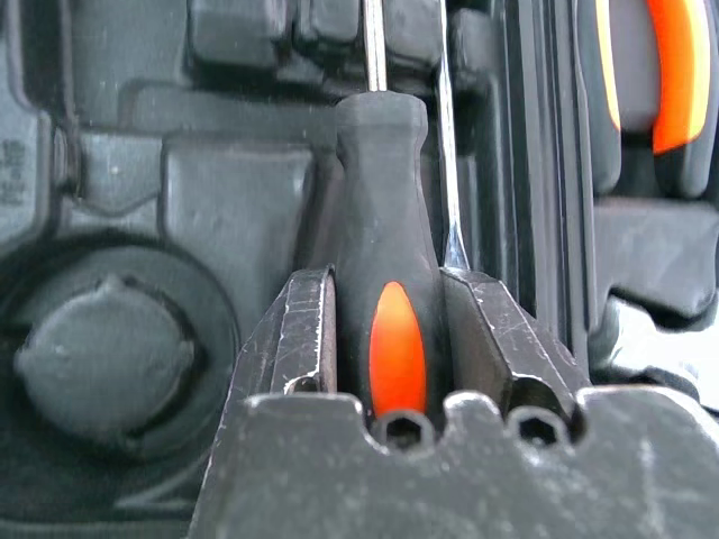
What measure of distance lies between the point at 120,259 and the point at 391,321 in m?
0.062

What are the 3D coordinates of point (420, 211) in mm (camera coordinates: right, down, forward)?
(13, -11, 88)

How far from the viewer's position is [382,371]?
75 mm

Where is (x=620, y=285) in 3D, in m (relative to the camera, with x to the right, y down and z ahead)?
(0.076, 0.006, 0.127)

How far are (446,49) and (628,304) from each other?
0.090 metres

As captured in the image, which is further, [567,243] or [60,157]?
[567,243]

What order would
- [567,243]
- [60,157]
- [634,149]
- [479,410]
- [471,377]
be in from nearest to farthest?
[479,410] → [471,377] → [60,157] → [567,243] → [634,149]

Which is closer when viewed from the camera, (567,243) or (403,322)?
(403,322)

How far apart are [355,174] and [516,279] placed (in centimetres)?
5.8

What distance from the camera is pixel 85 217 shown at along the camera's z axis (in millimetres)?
95

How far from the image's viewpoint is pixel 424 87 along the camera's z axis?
12.0 centimetres

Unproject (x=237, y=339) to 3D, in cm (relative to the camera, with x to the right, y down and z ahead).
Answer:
(-2.6, 1.6, 9.7)

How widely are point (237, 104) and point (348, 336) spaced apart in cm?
6.8

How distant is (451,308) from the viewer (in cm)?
8.3

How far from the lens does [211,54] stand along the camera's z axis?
0.103 metres

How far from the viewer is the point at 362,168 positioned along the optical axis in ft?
0.292

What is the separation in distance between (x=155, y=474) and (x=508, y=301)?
0.260 feet

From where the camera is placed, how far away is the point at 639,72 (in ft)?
0.464

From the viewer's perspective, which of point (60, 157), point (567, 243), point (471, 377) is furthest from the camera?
point (567, 243)

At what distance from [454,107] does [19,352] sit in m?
0.119

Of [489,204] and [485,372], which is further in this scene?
[489,204]

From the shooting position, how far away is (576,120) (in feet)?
0.404

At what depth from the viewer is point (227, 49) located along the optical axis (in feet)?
0.339
